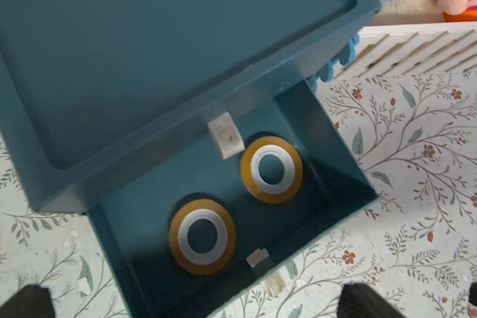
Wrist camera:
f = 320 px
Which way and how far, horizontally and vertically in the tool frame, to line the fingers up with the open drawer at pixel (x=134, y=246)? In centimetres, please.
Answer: left by 5.6 cm, then down by 11.6 cm
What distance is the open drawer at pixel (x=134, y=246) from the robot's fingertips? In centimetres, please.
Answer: 18.2 cm
